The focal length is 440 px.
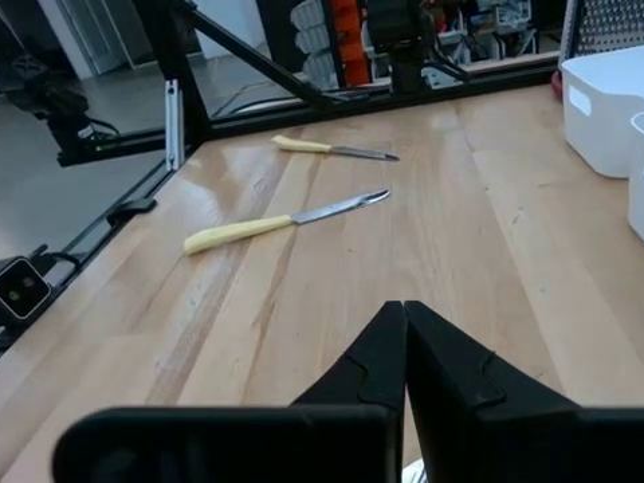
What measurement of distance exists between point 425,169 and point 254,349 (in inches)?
11.29

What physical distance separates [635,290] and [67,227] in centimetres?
286.8

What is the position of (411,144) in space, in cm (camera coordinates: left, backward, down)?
(-11.7, -55.6, -12.6)

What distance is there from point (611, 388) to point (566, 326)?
0.156 ft

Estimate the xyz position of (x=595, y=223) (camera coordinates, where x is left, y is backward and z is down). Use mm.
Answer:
(-223, -334, -15)

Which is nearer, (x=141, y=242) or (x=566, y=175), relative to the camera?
(x=566, y=175)

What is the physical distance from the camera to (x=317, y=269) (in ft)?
1.230

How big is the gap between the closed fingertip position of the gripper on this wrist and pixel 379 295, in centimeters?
22.2

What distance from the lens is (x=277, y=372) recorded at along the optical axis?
289 millimetres

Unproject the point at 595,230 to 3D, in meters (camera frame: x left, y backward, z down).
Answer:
(-0.218, -0.326, -0.009)

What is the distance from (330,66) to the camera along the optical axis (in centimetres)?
268.7

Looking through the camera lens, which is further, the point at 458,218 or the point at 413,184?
the point at 413,184

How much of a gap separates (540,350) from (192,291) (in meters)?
0.284

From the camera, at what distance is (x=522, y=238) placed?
0.341 m

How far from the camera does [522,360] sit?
24.7 centimetres

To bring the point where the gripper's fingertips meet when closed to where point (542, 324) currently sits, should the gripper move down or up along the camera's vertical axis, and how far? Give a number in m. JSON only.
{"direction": "down", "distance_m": 0.034}

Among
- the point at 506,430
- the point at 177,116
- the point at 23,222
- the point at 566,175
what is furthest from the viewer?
the point at 23,222

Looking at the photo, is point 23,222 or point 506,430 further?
point 23,222

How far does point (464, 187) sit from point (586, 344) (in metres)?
0.221

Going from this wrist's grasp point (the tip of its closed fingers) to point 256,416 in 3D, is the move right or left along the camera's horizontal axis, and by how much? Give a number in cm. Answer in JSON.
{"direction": "left", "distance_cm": 2.5}

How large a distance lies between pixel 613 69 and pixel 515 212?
208 millimetres

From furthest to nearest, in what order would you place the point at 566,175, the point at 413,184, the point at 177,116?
the point at 177,116, the point at 413,184, the point at 566,175

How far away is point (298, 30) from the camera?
264.7cm

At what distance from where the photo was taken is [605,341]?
24.2cm

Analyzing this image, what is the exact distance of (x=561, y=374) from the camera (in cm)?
23.3

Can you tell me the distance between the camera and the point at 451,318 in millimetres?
289

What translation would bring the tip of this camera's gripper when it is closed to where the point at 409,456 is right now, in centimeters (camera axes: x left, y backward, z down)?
(-2.5, -10.9, 9.1)
